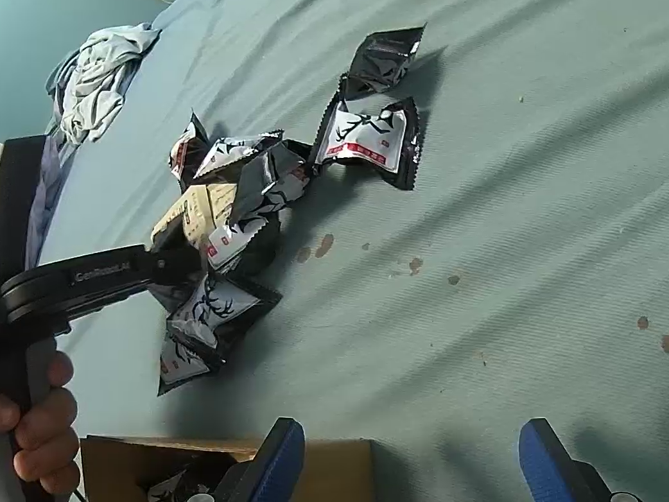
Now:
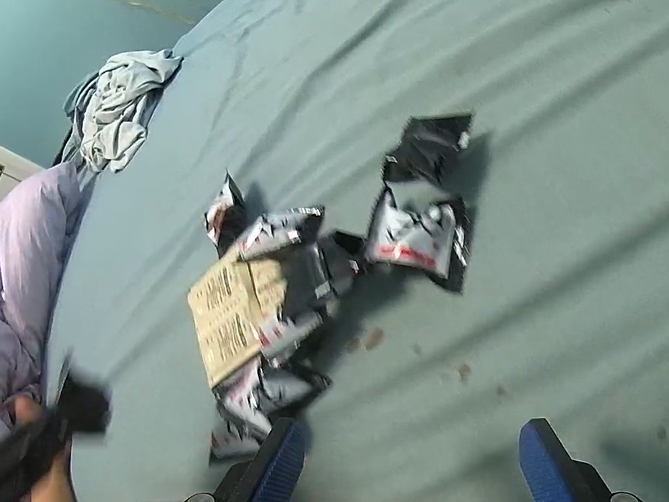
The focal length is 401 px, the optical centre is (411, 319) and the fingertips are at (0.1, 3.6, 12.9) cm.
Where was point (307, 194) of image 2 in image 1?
[267, 122]
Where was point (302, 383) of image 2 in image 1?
[250, 297]
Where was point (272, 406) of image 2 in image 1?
[218, 319]
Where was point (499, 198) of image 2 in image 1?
[452, 98]
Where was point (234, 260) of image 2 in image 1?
[193, 188]
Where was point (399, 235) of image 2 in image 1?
[348, 133]
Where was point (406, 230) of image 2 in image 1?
[354, 127]
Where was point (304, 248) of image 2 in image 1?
[255, 158]
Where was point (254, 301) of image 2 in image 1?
[211, 225]
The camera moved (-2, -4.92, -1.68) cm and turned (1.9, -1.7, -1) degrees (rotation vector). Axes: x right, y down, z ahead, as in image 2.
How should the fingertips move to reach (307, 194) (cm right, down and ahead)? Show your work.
Same point in image 1: (267, 122)
Lens distortion: too large to triangulate
Estimated depth ≈ 28.8 cm
Right of the camera ≈ -7.9 cm
Down from the camera ≈ -9.5 cm
Offset = (right, down, depth) - fingertips = (-7.9, -9.5, 28.8) - (0.1, 3.6, 12.9) = (-8.0, -13.1, 15.9) cm
If I closed now, would that point be between the fingertips? no
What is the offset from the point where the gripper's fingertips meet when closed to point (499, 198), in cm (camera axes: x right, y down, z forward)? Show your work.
Same point in image 1: (452, 98)
Lens distortion: too large to triangulate
Estimated depth ≈ 22.7 cm
Right of the camera ≈ 5.2 cm
Down from the camera ≈ -7.2 cm
Offset = (right, down, depth) - fingertips = (5.2, -7.2, 22.7) - (0.1, 3.6, 12.9) = (5.1, -10.8, 9.8) cm
If I closed now, would that point be between the fingertips? no
